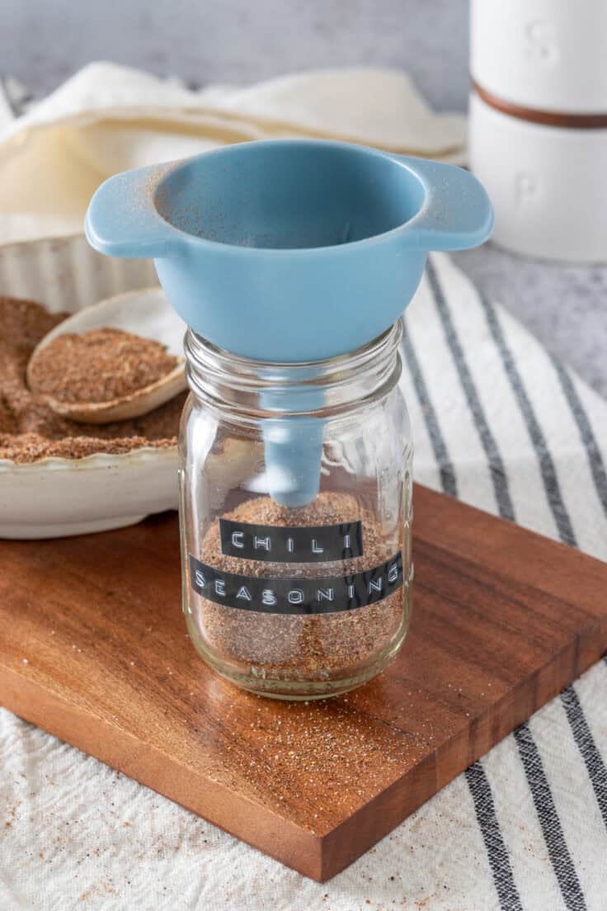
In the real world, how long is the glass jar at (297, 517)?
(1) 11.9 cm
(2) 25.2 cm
(1) 11.9 cm
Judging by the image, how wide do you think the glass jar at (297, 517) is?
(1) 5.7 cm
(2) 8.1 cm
(2) 8.1 cm
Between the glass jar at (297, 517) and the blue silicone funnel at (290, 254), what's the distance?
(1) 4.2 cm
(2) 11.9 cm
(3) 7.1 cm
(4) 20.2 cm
(2) 11.9 cm
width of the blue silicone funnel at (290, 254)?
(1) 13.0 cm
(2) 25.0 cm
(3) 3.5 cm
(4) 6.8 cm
(1) 13.0 cm
